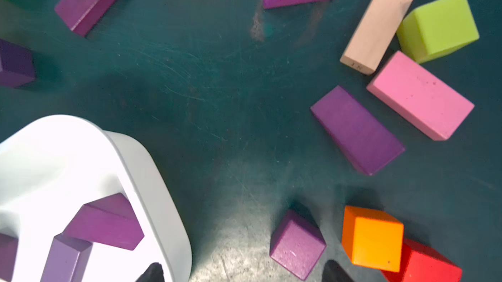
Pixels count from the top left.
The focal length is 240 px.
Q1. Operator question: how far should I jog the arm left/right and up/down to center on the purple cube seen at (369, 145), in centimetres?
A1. 9.1 cm right, then 1.2 cm up

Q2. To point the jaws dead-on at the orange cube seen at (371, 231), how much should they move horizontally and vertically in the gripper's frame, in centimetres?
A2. 8.7 cm right, then 3.1 cm down

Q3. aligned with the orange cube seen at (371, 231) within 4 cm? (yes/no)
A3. no

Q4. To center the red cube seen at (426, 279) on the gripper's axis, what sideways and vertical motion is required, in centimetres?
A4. 11.8 cm right, then 5.2 cm down

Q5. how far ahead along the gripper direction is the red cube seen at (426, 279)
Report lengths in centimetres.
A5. 3.8 cm

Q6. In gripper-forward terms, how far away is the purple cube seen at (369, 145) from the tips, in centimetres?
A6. 8.7 cm

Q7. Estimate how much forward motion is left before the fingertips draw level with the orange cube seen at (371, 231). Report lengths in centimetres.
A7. 5.5 cm

